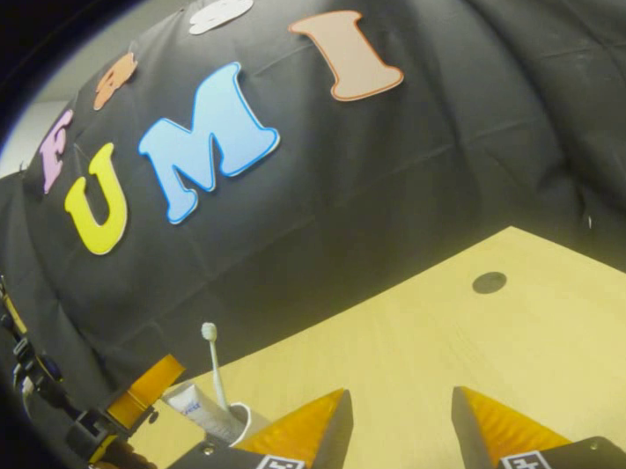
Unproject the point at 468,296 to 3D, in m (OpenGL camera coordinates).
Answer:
(0.226, -0.103, -0.358)

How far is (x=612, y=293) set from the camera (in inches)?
7.08

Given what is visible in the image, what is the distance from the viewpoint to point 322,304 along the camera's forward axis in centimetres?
61.7

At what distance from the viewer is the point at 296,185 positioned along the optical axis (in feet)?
1.870

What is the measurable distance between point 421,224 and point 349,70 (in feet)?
1.374

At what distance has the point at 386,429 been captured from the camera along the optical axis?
0.726ft

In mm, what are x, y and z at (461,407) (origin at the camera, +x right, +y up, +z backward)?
(67, -97, -100)

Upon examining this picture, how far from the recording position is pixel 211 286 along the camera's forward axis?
64.9cm

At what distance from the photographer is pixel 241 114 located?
1.823 feet

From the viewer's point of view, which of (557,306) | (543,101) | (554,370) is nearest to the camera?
(554,370)

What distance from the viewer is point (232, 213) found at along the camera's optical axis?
0.604 metres

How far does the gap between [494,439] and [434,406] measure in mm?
201

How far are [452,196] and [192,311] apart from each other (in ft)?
2.300

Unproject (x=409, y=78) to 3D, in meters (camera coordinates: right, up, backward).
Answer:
(0.174, 0.398, -0.511)

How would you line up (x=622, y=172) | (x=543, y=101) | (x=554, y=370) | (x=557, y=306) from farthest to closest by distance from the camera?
(x=543, y=101) → (x=622, y=172) → (x=557, y=306) → (x=554, y=370)

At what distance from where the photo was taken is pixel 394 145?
0.542 metres

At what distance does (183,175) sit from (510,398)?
741mm

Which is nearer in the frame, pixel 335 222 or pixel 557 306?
pixel 557 306

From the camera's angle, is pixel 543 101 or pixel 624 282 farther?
pixel 543 101

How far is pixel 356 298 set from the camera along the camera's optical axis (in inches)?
23.85

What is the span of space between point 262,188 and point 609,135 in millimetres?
697

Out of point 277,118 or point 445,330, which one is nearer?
point 445,330

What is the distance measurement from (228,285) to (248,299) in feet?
0.201
